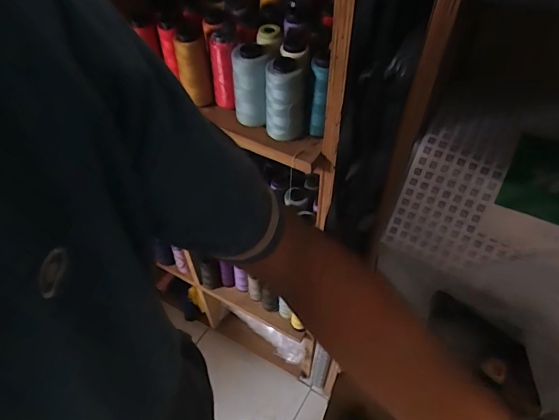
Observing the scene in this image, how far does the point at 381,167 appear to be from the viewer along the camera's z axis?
0.56 m

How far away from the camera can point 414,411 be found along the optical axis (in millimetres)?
261

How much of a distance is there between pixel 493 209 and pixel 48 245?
0.42m

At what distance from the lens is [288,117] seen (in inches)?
21.88

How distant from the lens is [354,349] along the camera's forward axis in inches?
11.56

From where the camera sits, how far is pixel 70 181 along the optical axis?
19.8cm

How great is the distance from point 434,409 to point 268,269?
5.62 inches

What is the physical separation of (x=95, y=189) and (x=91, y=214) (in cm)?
1.3

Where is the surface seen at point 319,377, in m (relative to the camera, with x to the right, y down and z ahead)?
(0.126, 0.523, 1.317)

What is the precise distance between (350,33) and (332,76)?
61mm

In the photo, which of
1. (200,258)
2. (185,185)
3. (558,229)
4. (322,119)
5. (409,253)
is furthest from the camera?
(200,258)

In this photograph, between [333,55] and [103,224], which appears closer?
[103,224]

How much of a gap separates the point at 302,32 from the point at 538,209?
0.36m

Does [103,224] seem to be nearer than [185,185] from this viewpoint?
Yes

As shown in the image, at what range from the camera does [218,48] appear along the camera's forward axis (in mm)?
559

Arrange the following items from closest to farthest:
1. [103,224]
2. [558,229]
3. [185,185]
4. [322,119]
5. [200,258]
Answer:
[103,224] < [185,185] < [558,229] < [322,119] < [200,258]

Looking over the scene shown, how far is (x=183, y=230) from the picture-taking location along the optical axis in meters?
0.26

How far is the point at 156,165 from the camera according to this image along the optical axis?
23.6cm

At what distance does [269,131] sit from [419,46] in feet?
0.77

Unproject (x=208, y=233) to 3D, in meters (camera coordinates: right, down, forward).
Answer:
(-0.046, 0.015, 0.272)

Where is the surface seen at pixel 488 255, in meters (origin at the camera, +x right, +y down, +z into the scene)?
(0.231, 0.050, 0.464)

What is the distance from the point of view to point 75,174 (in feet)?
0.65

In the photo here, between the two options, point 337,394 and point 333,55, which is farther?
point 337,394
